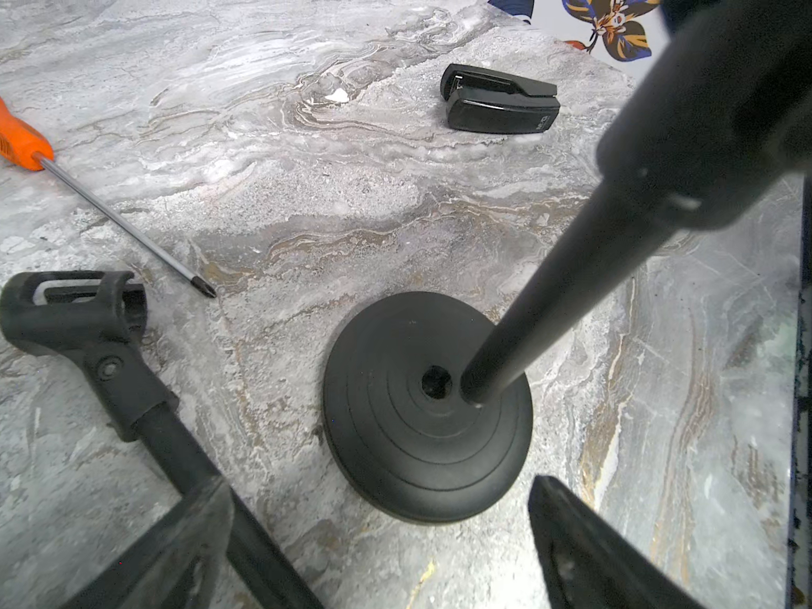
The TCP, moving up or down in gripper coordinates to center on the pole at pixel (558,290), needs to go 5 cm up.
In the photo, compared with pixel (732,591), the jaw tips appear higher.
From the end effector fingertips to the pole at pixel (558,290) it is 7 cm.
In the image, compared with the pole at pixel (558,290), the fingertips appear lower.
